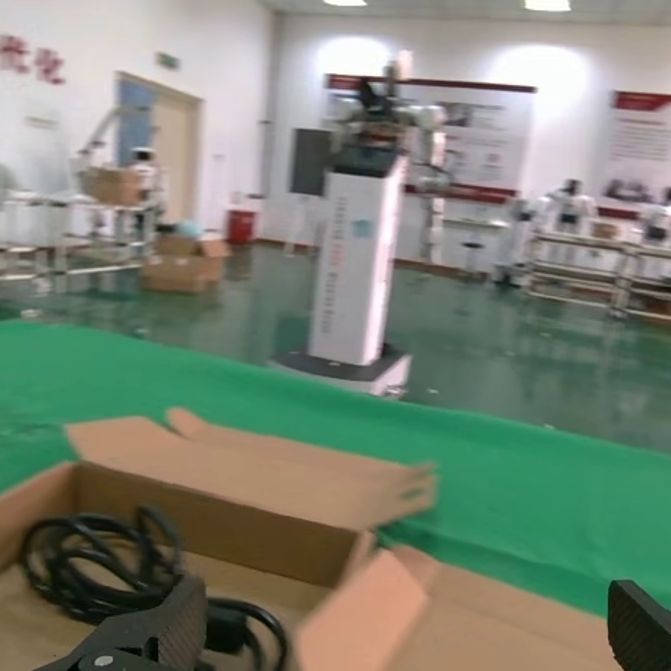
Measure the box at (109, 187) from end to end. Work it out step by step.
True size: about 46.2 cm
Opposite edges: (87, 187), (139, 187)
Size in pixels = 139 - 87 = 52 px
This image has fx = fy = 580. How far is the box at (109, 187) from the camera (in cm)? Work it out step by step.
Depth = focal length * true size / size in pixels = 580 * 46.2 / 52 = 515.3 cm
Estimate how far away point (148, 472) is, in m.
0.463
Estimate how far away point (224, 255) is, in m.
6.009
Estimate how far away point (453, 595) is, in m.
0.420
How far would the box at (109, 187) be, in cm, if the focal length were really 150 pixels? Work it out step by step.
Depth = focal length * true size / size in pixels = 150 * 46.2 / 52 = 133.3 cm
